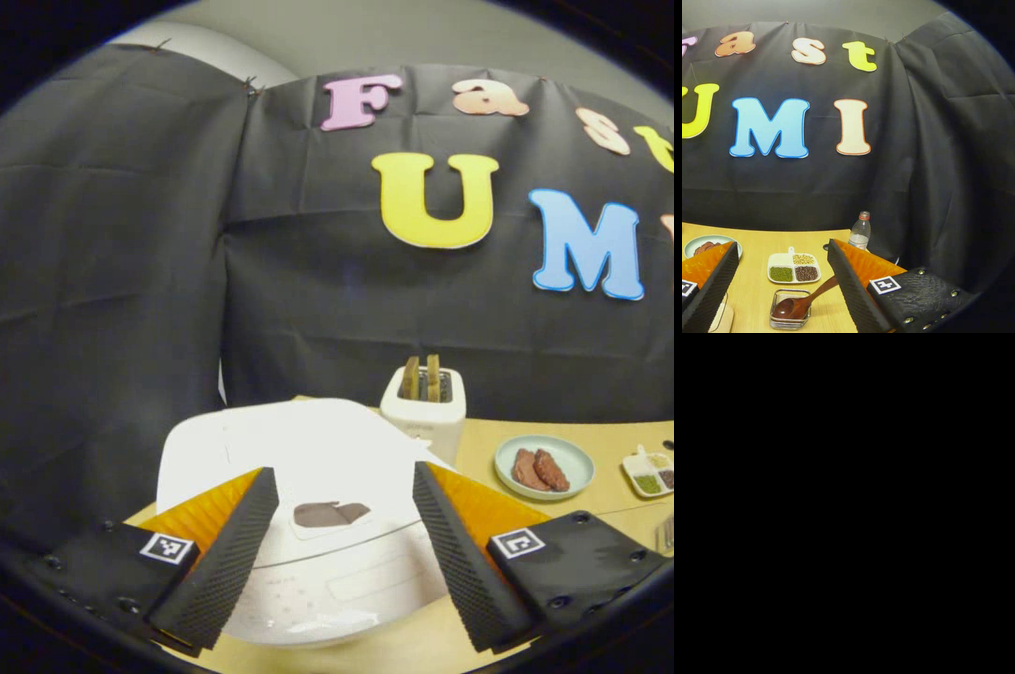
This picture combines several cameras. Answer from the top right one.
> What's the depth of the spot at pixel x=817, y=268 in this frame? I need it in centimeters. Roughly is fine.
45 cm.
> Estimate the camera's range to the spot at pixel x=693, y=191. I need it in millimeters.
553 mm.
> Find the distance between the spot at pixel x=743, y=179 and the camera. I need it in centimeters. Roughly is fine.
65 cm.
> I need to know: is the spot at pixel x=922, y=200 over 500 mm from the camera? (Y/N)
Y.
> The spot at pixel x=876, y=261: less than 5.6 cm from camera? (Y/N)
N.
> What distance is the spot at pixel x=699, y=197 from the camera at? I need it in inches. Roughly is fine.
22 in.
